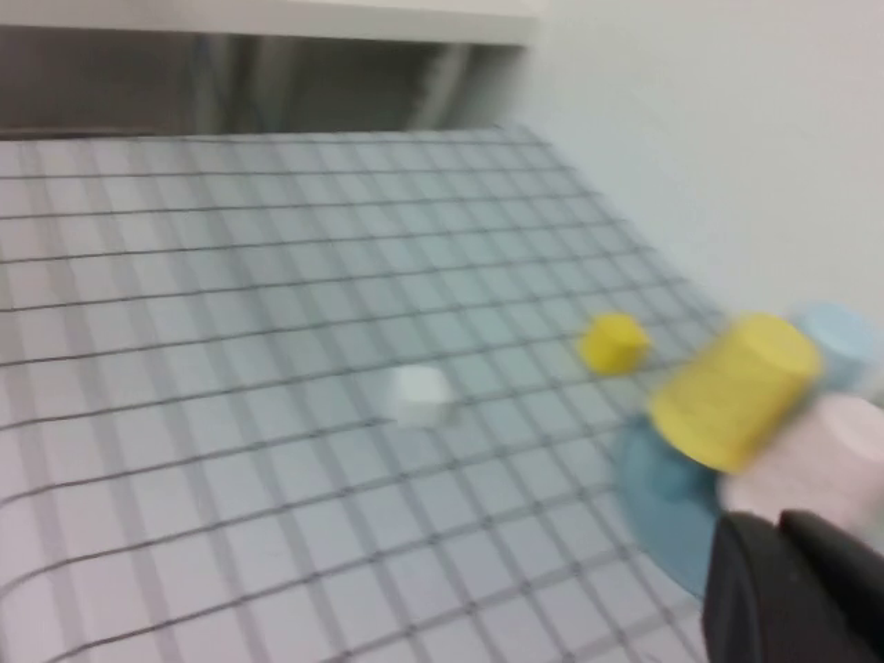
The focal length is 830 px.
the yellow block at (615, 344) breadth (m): 0.05
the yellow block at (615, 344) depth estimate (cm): 64
